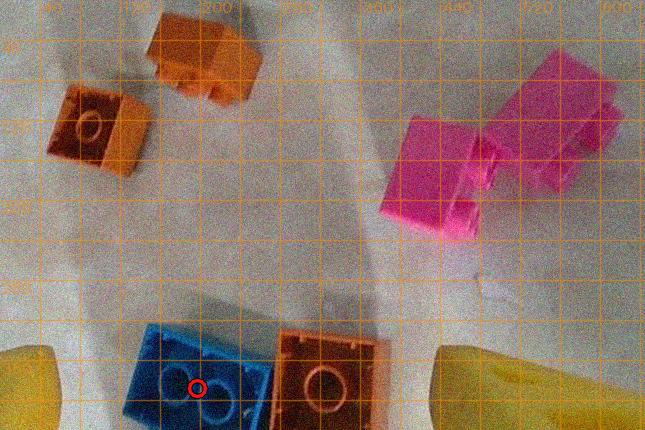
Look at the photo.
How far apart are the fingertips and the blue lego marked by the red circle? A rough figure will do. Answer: 11 cm
